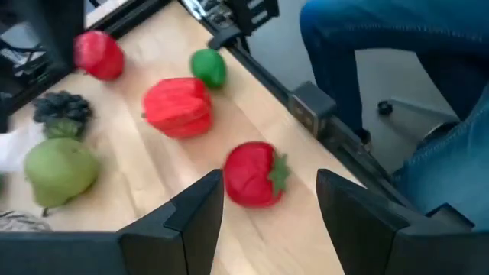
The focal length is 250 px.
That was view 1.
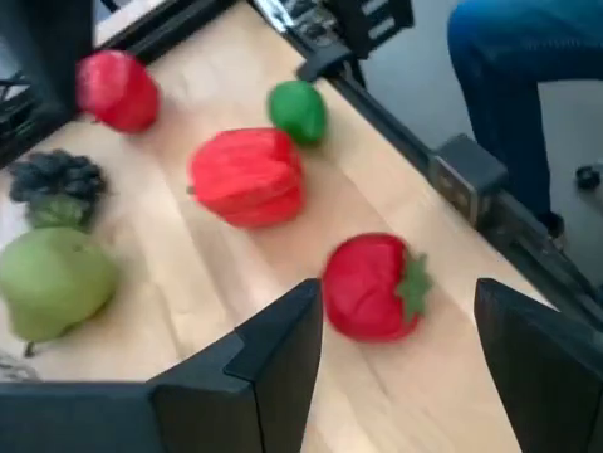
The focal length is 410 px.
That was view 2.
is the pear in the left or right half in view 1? Left
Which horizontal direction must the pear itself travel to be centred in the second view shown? Right
